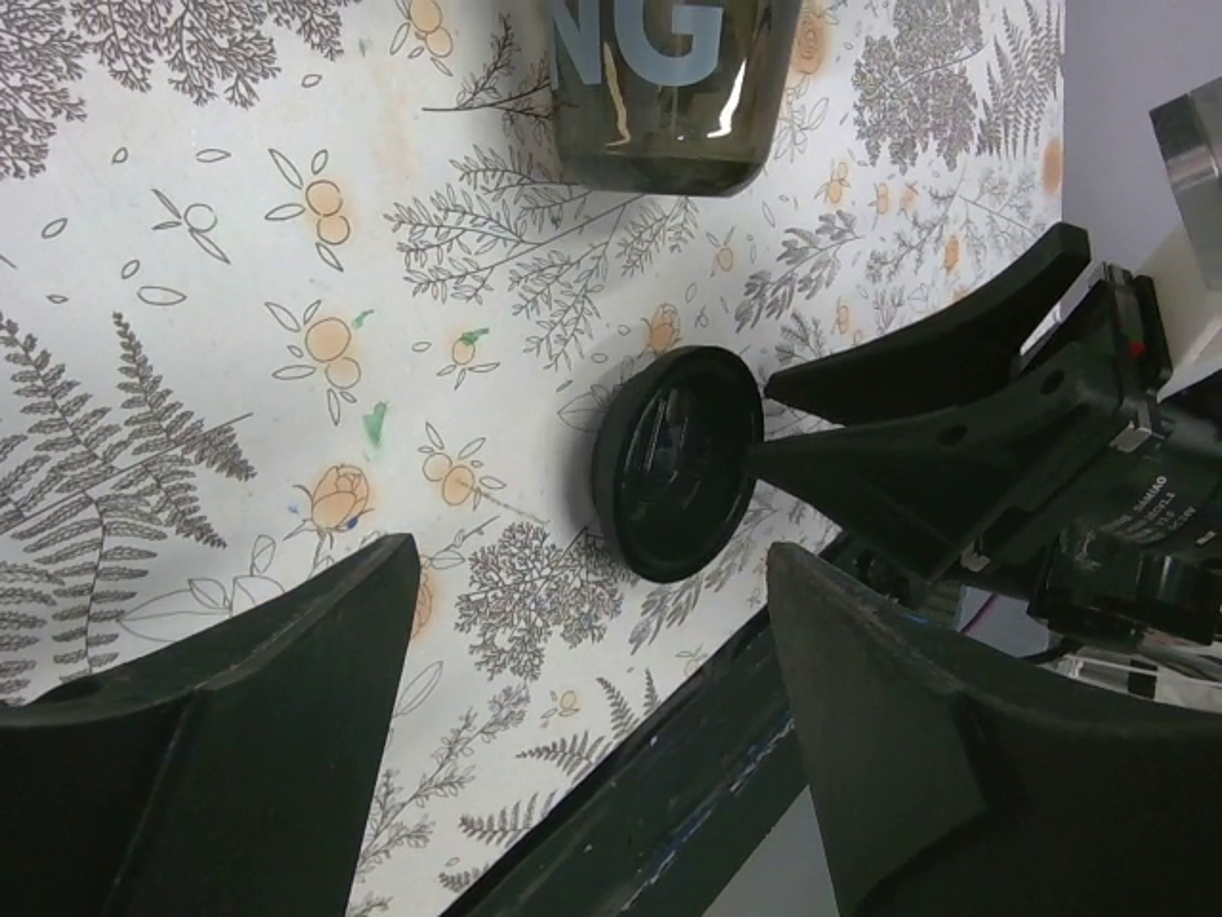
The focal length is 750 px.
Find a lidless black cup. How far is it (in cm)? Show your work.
Location: (669, 86)
Edge pixels: (556, 98), (781, 98)
Size in the image = 781 - 556 = 225 px
True size ≈ 5.9 cm
Distance = focal length * true size / size in the image = 750 * 5.9 / 225 = 19.7 cm
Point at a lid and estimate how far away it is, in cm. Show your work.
Location: (673, 482)
Edge pixels: (655, 581), (694, 348)
Size in the image = sqrt((694 - 655)^2 + (581 - 348)^2) = 236 px
True size ≈ 8.7 cm
Distance = focal length * true size / size in the image = 750 * 8.7 / 236 = 27.6 cm
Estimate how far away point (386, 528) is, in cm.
22.3
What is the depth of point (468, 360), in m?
0.233
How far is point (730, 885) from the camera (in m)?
0.390
